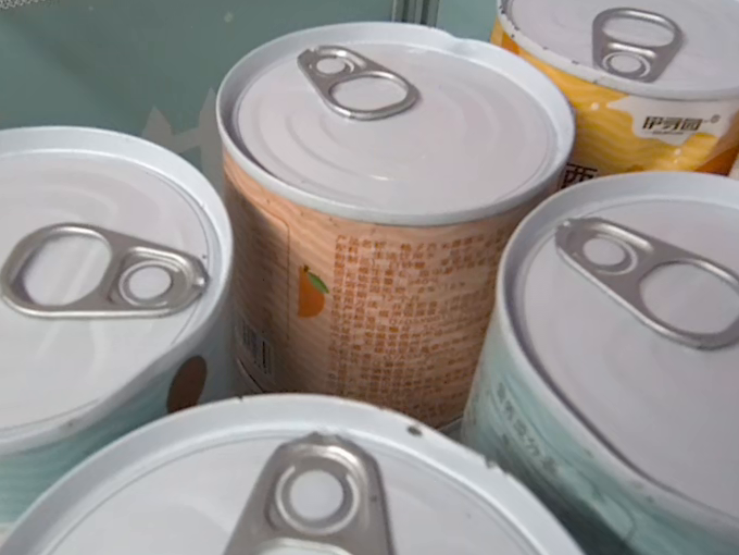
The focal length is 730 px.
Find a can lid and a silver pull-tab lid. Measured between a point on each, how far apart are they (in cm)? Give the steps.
Can lid: pixel (387, 121), depth ≈ 15.6 cm
Silver pull-tab lid: pixel (286, 516), depth ≈ 8.7 cm
Gap in the image plane ≈ 6.5 cm
Depth gap = 15.6 − 8.7 = 6.9 cm
Straight-line distance = √(gap in the image plane² + depth gap²) = √(6.5² + 6.9²) = 9.5 cm
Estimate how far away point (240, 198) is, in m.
0.15
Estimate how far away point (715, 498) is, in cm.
9.3
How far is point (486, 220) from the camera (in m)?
0.13
